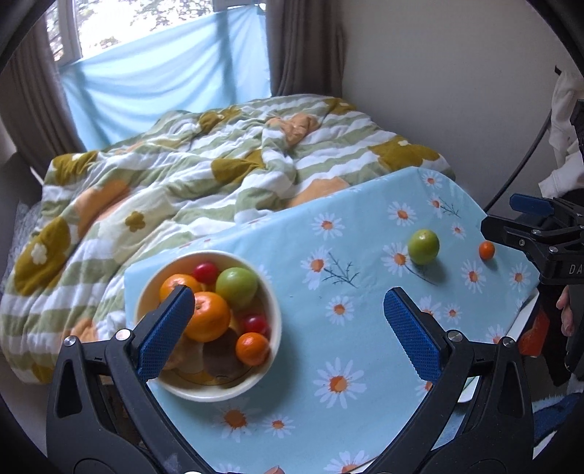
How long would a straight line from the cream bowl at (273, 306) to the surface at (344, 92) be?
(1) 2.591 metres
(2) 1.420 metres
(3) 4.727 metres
(2) 1.420 metres
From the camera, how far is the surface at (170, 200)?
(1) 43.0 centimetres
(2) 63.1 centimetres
(2) 63.1 centimetres
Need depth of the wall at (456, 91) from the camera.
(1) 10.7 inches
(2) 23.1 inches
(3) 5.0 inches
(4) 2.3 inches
(2) 23.1 inches
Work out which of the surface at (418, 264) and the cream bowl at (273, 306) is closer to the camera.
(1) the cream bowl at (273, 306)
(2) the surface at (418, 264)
(1) the cream bowl at (273, 306)
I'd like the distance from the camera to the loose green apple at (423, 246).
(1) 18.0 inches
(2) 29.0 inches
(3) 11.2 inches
(3) 11.2 inches
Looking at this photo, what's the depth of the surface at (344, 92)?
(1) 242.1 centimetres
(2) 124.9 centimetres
(2) 124.9 centimetres
